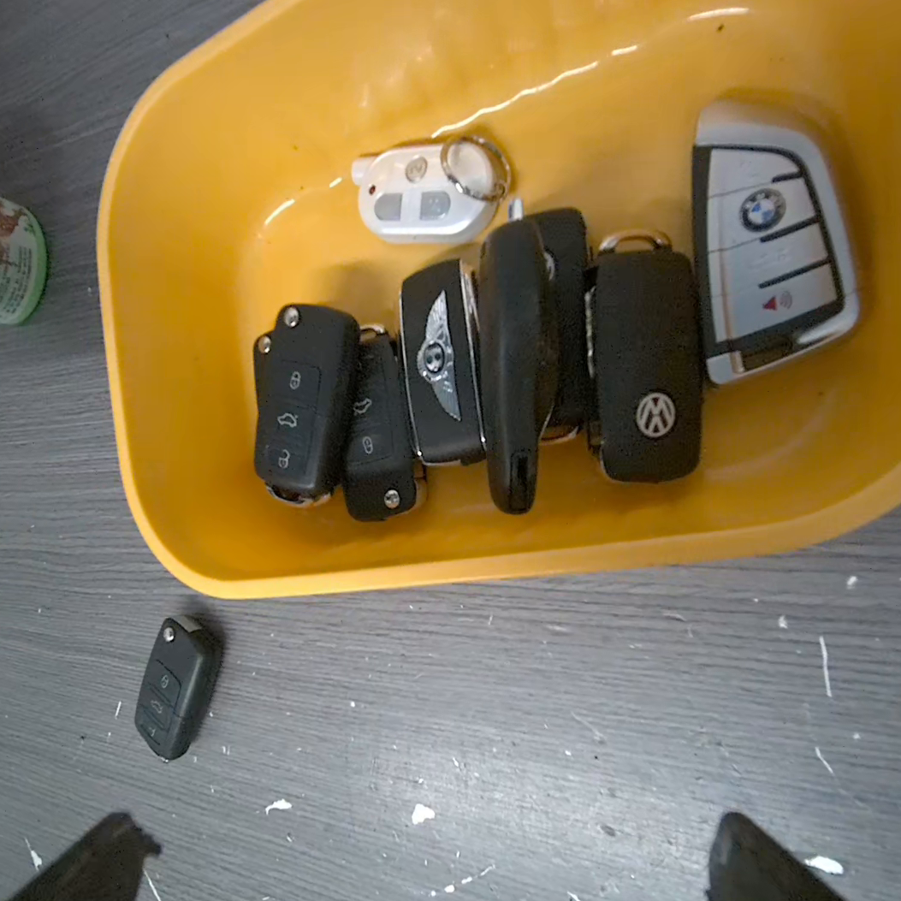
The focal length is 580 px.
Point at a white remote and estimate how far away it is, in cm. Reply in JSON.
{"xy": [771, 234], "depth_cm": 15.7}
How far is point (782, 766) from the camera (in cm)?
17.9
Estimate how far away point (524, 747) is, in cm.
21.7
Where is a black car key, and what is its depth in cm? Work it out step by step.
Pixel: (178, 684)
Endpoints: (158, 755), (195, 621)
Apparent size = √((195 - 158)² + (755 - 621)²) = 139 px
True size ≈ 7.0 cm
Distance = focal length × true size / apparent size = 580 × 7.0 / 139 = 29.2 cm
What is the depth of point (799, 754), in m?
0.176
